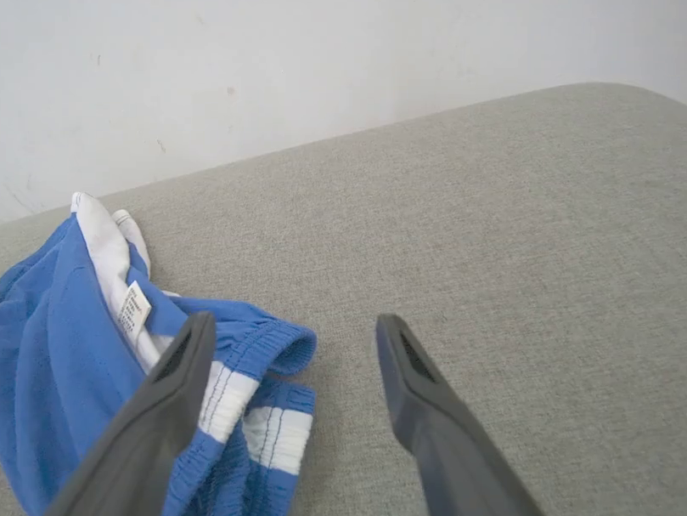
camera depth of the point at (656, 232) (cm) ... 25.5
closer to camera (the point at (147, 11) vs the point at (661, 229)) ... point at (661, 229)
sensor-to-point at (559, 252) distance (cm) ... 25.1
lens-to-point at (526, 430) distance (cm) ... 17.9
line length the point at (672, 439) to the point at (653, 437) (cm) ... 0.7
